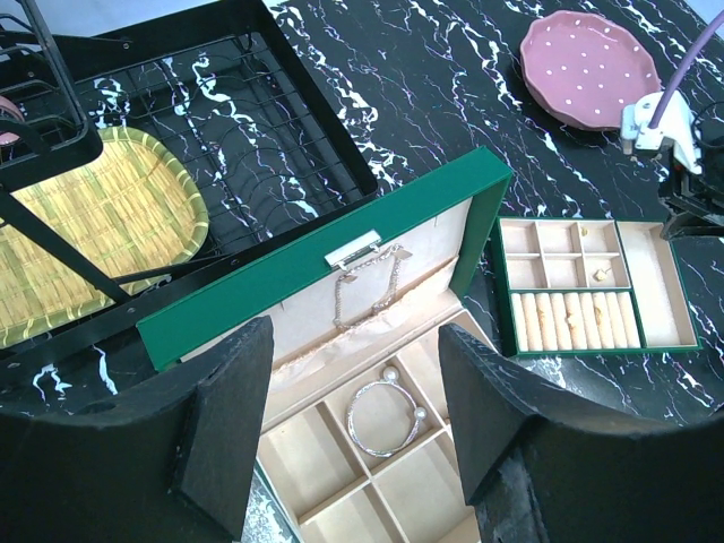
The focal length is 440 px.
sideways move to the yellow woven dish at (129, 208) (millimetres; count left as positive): 229
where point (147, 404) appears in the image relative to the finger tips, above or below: below
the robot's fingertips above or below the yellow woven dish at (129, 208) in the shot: below
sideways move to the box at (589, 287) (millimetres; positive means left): -249
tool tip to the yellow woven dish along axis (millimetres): 245
